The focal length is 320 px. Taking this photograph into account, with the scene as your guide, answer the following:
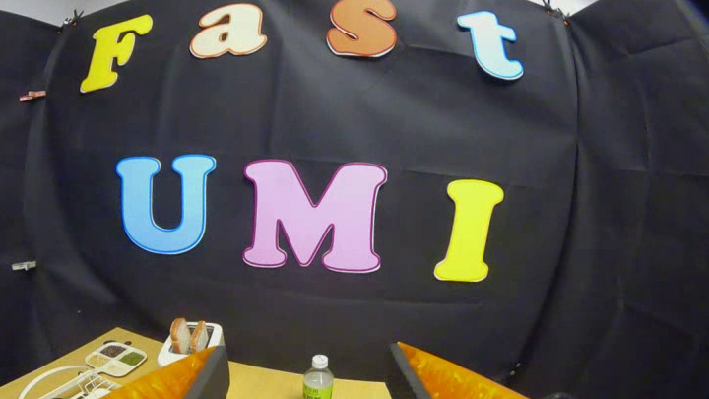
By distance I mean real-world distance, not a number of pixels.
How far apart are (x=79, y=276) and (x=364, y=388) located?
1003 millimetres

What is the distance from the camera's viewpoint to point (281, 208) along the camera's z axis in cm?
77.6

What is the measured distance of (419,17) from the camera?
79.0 centimetres

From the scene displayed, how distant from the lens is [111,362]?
0.553 metres

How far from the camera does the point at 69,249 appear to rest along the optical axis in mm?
772

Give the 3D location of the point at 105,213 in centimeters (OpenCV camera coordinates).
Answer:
(-74.7, 3.3, 76.7)

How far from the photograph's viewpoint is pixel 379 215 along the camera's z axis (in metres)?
0.786

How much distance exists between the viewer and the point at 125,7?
759mm

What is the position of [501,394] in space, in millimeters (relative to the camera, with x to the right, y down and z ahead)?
(54, 74, 82)

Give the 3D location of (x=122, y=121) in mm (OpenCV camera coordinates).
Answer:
(-683, -289, 764)

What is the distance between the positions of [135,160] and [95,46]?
0.606 m

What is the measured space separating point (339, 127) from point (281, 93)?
0.607 feet

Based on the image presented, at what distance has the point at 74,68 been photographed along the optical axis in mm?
750

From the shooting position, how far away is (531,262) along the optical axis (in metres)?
0.806

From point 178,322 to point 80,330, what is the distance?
66.3cm

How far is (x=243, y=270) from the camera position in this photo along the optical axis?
0.779 meters

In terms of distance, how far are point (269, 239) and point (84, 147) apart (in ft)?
2.383

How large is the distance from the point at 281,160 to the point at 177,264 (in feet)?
1.436
